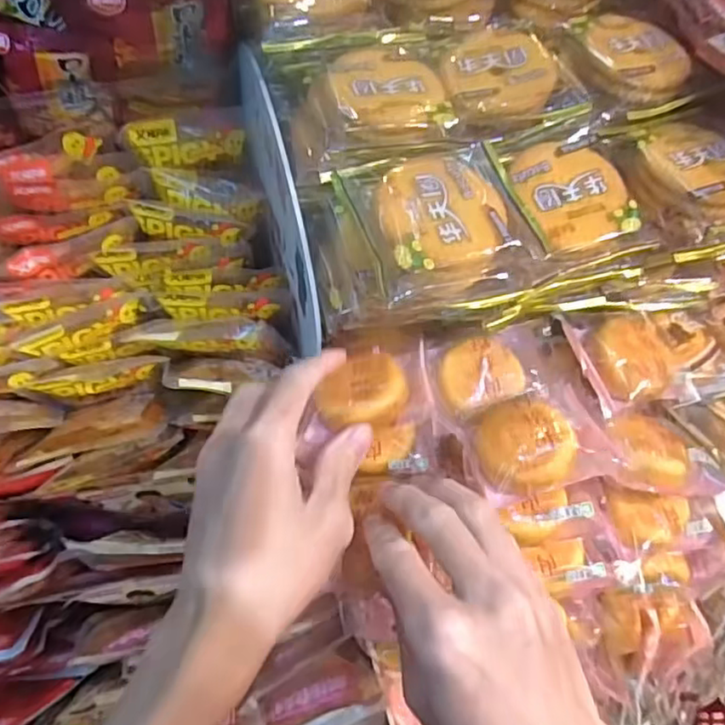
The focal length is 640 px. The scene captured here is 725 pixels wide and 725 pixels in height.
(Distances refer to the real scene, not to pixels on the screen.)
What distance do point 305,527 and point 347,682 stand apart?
0.436 ft

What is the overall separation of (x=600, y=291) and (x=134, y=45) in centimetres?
33.4

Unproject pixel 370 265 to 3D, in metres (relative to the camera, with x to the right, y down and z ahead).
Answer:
(0.004, -0.048, 0.322)

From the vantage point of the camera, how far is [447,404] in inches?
15.22

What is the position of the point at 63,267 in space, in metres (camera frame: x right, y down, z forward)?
(-0.210, -0.066, 0.451)

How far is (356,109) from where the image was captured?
336 mm

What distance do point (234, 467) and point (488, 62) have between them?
0.270 metres

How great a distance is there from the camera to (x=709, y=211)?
33.8cm

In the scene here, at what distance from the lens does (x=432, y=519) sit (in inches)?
11.44

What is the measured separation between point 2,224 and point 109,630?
281 millimetres

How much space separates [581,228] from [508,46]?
12.6cm

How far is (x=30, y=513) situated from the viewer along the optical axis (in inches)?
17.10

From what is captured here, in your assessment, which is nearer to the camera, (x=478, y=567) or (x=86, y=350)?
(x=478, y=567)

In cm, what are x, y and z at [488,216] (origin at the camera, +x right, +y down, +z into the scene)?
(6.3, -7.3, 32.0)

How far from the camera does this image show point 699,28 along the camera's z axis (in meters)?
0.381

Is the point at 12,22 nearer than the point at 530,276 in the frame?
No

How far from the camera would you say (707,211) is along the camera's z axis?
0.337 meters

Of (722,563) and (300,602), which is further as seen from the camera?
(722,563)

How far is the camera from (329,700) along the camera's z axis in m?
0.365

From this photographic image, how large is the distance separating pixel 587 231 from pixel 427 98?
11.2cm

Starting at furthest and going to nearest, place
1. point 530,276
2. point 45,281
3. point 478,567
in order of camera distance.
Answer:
1. point 45,281
2. point 530,276
3. point 478,567

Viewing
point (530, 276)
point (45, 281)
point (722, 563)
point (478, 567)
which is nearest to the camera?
point (478, 567)

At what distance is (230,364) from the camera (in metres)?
0.429
